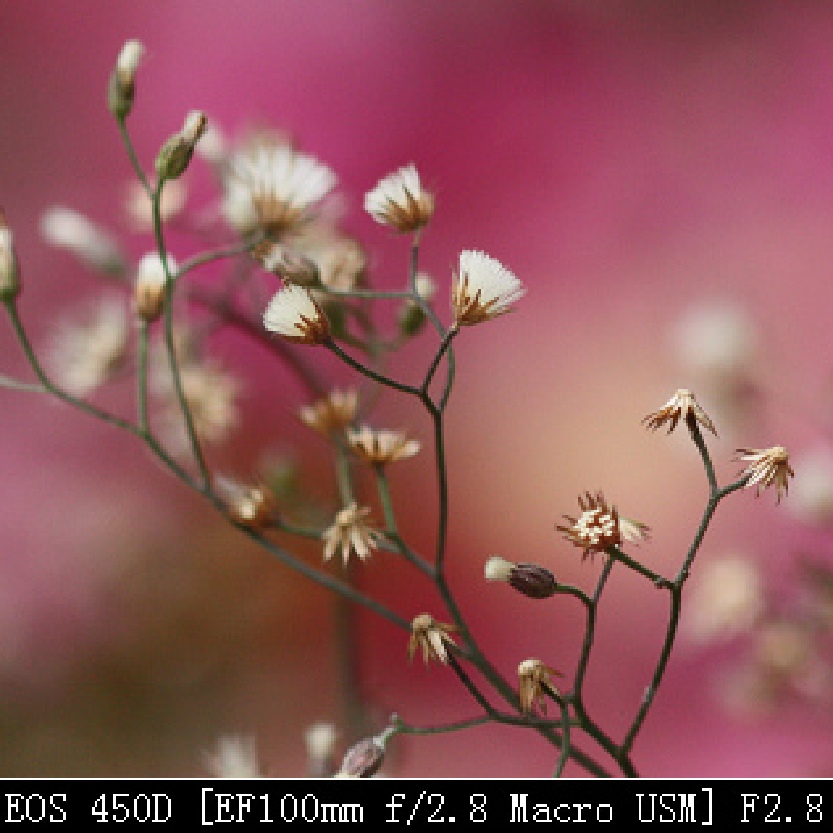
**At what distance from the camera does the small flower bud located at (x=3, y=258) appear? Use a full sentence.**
The small flower bud located at (x=3, y=258) has a depth from the camera of 13.6 cm.

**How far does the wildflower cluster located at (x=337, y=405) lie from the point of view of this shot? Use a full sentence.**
The picture puts the wildflower cluster located at (x=337, y=405) at a depth of 13.9 cm.

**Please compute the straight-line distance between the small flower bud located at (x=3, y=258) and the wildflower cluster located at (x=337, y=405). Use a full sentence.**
The Euclidean distance from the small flower bud located at (x=3, y=258) to the wildflower cluster located at (x=337, y=405) measures 2.6 cm.

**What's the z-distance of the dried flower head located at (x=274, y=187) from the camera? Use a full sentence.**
The dried flower head located at (x=274, y=187) sits 14.0 cm from the camera.

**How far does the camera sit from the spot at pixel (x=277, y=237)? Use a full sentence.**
The spot at pixel (x=277, y=237) has a depth from the camera of 14.1 cm.

